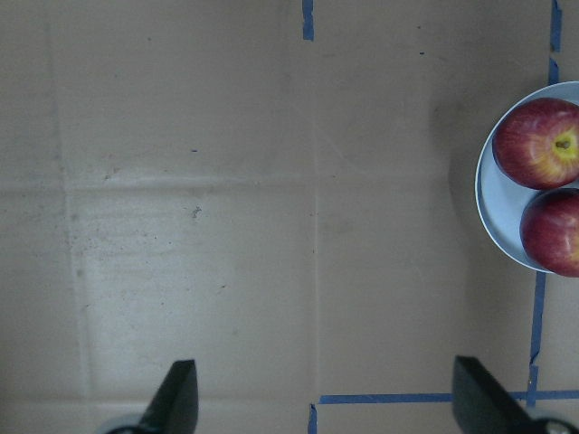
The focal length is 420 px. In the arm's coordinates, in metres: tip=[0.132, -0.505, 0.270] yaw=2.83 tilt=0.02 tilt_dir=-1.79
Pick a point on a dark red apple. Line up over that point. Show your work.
Dark red apple: at (536, 142)
Where the gripper would land: (306, 253)
Error right in the image ≈ 0.187 m
Error up in the image ≈ 0.100 m
Image right, in the arm's axes = (cos(yaw), sin(yaw)) = (cos(2.83), sin(2.83)) = (-0.952, 0.307)
Image up, in the arm's axes = (-sin(yaw), cos(yaw)) = (-0.307, -0.952)
Move = error right × image right + error up × image up = 0.187 × (-0.952, 0.307) + 0.100 × (-0.307, -0.952) = (-0.209, -0.038) m
New position = tip + move = (0.132, -0.505) + (-0.209, -0.038) = (-0.077, -0.543) m
Length of the move = √((-0.209)² + (-0.038)²) = 0.212 m
Already lined up (within 0.02 m)? 0.212 ≥ 0.02, so no
